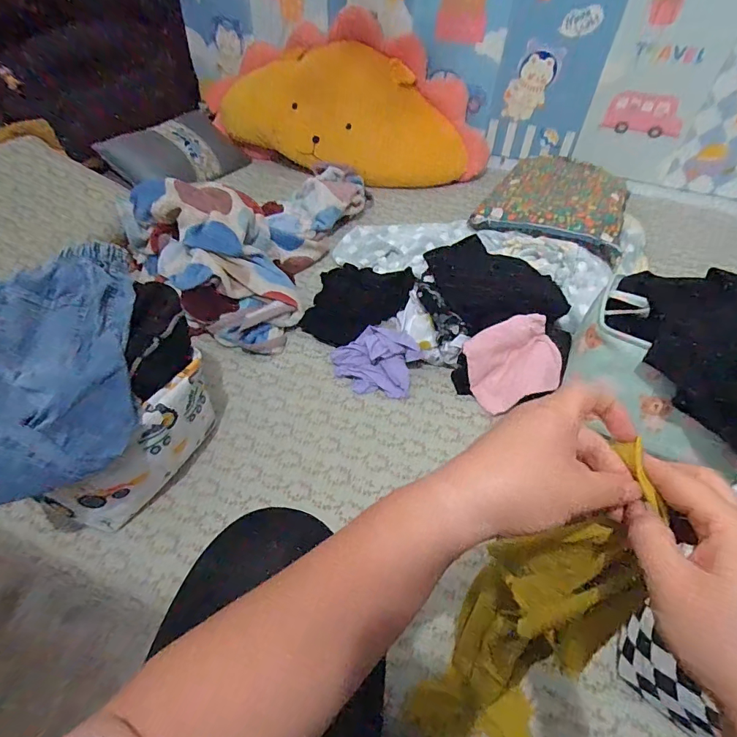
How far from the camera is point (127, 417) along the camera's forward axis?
2.266 feet

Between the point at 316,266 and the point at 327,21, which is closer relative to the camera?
the point at 316,266

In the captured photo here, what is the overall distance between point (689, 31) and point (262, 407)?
1624mm

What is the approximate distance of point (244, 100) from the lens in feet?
5.179

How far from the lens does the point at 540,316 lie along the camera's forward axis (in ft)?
3.135

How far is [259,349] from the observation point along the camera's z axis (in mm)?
1037

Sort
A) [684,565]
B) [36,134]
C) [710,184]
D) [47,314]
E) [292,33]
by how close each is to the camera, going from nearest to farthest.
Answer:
[684,565] < [47,314] < [36,134] < [710,184] < [292,33]

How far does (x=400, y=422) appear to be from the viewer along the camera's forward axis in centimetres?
90.8

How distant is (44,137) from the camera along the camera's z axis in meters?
1.220

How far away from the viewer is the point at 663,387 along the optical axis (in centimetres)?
75.9

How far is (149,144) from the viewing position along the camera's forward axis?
1.433 m

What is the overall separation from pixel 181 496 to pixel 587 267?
1088 millimetres

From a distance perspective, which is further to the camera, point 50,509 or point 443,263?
point 443,263

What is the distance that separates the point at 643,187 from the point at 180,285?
160.3cm

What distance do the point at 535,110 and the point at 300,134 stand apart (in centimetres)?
84.0

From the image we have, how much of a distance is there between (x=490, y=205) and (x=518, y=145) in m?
0.554

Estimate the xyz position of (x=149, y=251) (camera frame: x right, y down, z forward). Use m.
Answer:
(-0.580, -0.311, 1.155)

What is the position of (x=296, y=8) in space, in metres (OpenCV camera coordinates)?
(-0.266, -1.331, 1.611)

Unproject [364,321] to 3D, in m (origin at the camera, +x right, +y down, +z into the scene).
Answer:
(-0.010, -0.122, 1.131)

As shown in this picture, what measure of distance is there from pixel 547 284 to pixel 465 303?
0.690 ft

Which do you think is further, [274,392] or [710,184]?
[710,184]

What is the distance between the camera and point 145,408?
68.1cm

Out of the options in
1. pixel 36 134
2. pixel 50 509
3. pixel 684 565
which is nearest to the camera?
pixel 684 565
